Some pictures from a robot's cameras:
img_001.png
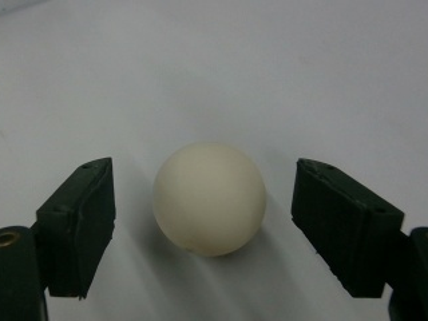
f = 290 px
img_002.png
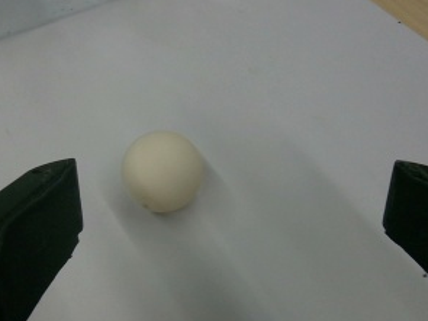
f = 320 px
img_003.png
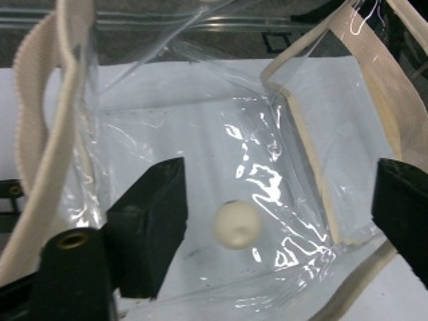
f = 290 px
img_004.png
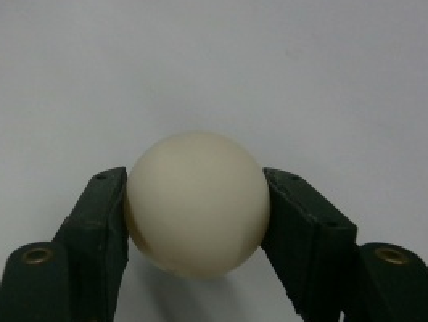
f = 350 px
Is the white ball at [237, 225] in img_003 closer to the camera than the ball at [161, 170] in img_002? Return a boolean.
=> false
